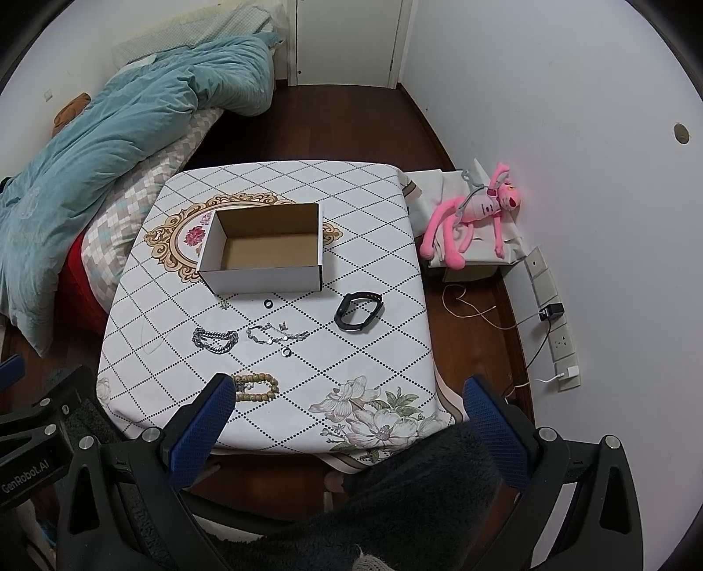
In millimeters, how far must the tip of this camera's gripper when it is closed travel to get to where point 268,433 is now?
259

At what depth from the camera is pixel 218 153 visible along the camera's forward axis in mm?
1257

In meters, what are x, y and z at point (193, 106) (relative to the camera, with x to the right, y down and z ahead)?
(-0.486, -0.596, 0.577)

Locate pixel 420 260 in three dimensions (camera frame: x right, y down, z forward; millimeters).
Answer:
(240, -127, 889)

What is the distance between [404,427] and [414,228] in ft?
2.335

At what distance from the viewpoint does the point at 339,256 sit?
449 millimetres

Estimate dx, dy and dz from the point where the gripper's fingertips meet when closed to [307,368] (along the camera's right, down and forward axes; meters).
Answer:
(-0.059, 0.060, 0.233)

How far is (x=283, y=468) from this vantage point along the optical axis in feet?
2.136

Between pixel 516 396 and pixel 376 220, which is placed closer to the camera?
pixel 376 220

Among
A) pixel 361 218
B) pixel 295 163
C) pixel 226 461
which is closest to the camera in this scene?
pixel 361 218

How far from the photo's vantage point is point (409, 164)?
130.1 centimetres

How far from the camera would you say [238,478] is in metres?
0.617

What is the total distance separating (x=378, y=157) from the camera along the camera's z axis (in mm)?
1311

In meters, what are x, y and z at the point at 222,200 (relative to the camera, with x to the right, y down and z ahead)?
(-0.265, -0.205, 0.495)

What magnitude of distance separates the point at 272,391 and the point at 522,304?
0.832m

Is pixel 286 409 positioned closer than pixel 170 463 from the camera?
No

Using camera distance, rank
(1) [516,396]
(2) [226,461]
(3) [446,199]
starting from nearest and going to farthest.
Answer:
1. (2) [226,461]
2. (1) [516,396]
3. (3) [446,199]

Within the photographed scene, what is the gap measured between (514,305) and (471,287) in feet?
0.620

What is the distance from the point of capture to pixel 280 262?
43.4cm

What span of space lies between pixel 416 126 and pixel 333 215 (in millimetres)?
1532

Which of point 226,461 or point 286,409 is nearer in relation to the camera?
point 286,409

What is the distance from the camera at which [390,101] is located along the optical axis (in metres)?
1.706

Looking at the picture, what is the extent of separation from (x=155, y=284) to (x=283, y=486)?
63.0 cm

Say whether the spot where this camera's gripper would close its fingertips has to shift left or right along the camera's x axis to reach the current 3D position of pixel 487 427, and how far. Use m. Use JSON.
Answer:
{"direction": "right", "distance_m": 0.051}

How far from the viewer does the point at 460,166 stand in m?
1.127

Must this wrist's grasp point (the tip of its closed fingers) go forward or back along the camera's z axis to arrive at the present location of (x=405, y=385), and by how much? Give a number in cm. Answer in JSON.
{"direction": "forward", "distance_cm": 23.2}

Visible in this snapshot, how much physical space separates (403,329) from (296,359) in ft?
0.534
